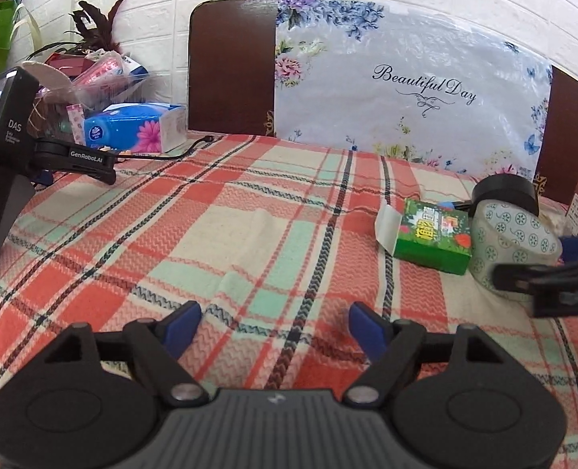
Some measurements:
- Please report the distance between the lens and the point at (237, 437). (Unit: mm)
- Its depth is about 46 mm.
- How far from the camera would you say the blue tissue pack near (138, 127) is, in mm?
- That's 342 mm.
- how far away is the point at (326, 136) from the blue tissue pack near (138, 127)
(Unit: mm)
- It comes to 289 mm.
- Estimate the distance from the camera to the plaid cover near (242, 227). (Unit: mm)
- The camera is 232 mm from the plaid cover near (242, 227).
- Say the depth of the point at (327, 36). (Unit: mm)
- Depth: 381 mm.
- Compared with the point at (135, 13), is the point at (25, 253) farther from the camera? (yes/no)
- No.
- Tell me how far into the scene the point at (389, 240) sits, measured from the camera. (Unit: mm)
- Estimated at 211 mm.
